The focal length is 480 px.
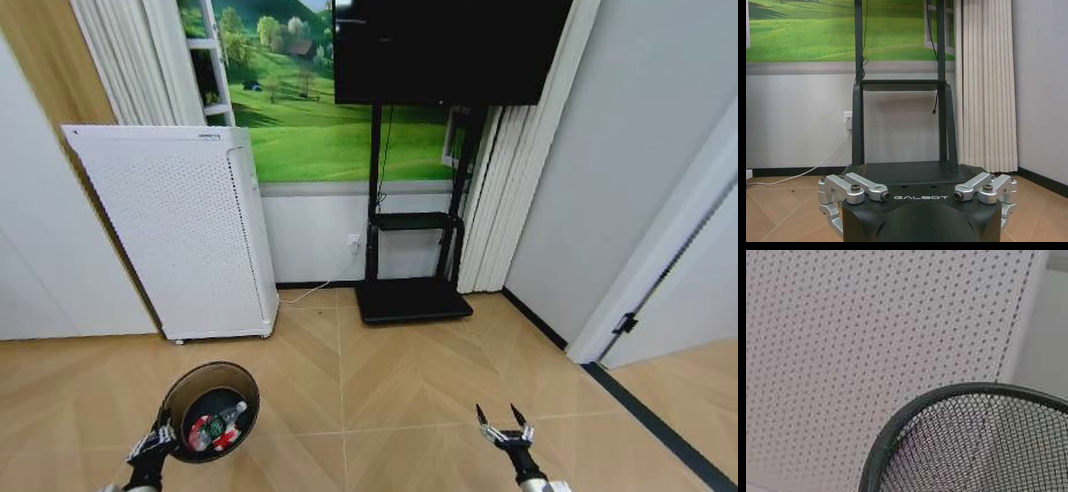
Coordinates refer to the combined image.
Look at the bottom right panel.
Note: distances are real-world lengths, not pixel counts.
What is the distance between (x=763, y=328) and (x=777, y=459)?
0.258m

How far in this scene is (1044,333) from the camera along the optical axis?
4.383 ft

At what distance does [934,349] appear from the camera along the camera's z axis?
0.853 metres

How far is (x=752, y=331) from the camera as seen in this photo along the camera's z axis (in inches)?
36.00

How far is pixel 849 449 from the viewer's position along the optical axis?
89.4 centimetres

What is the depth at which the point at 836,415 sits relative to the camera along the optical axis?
0.894 meters

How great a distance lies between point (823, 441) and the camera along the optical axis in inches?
35.51

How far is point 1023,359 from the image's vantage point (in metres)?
1.339

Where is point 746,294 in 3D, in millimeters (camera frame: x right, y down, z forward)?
(-312, -149, 913)

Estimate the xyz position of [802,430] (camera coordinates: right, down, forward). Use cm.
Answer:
(-20.1, 11.4, 90.8)

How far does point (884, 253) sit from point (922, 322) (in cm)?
13.9

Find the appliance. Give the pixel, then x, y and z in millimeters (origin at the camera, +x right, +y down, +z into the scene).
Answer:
[898, 293], at (-18, -135, 857)

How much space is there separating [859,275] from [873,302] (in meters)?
0.054

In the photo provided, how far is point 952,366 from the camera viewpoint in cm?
85.1

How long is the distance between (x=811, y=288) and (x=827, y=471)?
0.347 m
